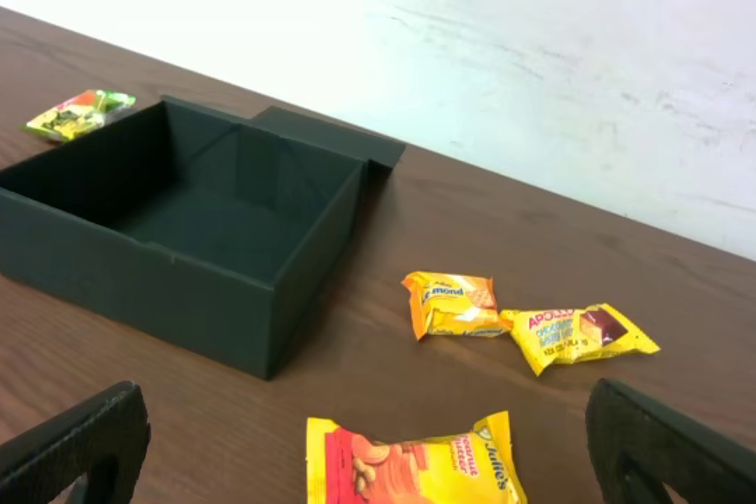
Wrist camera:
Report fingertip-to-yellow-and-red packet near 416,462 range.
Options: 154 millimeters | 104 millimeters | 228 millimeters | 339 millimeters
154 millimeters
